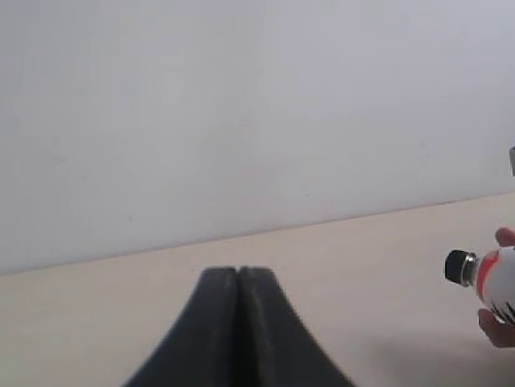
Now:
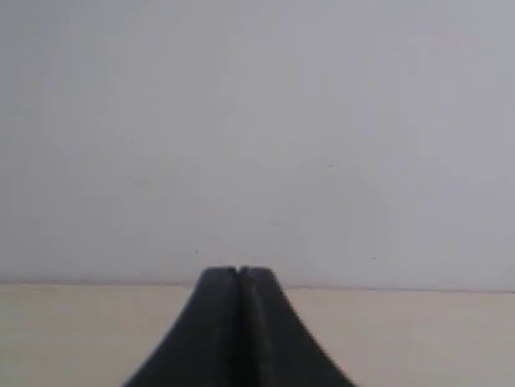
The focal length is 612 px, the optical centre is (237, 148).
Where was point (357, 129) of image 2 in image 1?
[269, 69]
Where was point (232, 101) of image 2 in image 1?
[138, 61]
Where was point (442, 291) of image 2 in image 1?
[376, 212]
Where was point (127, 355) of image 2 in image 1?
[74, 333]
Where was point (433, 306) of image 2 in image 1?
[369, 228]
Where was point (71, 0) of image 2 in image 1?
out of view
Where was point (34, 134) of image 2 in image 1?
out of view
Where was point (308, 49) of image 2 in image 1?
out of view
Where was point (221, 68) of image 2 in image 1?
[120, 28]
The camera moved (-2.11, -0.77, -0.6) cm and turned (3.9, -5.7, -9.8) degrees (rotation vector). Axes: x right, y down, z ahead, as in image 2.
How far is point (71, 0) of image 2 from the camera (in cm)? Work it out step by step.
Same point in image 1: out of view, so can't triangulate
Depth ≈ 60.6 cm
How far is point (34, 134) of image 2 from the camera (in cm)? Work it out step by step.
Same point in image 1: out of view, so can't triangulate
Depth ≈ 63.5 cm
